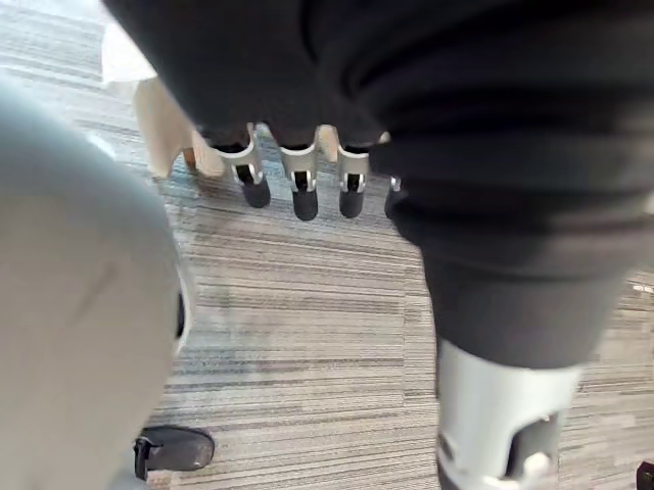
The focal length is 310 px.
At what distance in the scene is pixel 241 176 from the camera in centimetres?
17.9

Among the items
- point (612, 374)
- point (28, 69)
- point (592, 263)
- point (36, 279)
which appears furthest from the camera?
point (612, 374)

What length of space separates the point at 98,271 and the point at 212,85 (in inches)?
4.27

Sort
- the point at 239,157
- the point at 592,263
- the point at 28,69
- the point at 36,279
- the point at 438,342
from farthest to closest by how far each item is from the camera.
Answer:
the point at 28,69 → the point at 239,157 → the point at 36,279 → the point at 438,342 → the point at 592,263

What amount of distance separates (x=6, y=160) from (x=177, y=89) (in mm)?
88

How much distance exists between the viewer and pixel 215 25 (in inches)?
2.41

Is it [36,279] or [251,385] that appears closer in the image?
[36,279]

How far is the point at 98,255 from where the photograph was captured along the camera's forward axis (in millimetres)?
139

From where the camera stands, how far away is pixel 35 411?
0.118m

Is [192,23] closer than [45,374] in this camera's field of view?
Yes

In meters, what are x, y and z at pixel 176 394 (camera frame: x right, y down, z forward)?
(-0.245, 0.212, 0.473)

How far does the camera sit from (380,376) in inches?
23.05

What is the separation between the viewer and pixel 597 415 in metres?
0.781

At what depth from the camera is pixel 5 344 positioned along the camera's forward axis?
10.8 centimetres

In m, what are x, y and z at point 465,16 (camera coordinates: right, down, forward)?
(0.019, -0.036, 0.046)

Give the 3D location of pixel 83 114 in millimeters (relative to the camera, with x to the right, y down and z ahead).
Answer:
(-385, -216, 466)

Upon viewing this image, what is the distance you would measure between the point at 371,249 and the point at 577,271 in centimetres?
55.6

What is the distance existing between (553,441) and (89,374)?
174 millimetres

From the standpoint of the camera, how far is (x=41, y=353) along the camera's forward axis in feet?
0.392

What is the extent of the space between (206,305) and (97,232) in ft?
1.250

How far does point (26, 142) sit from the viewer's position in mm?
122

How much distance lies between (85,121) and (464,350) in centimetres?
61.7
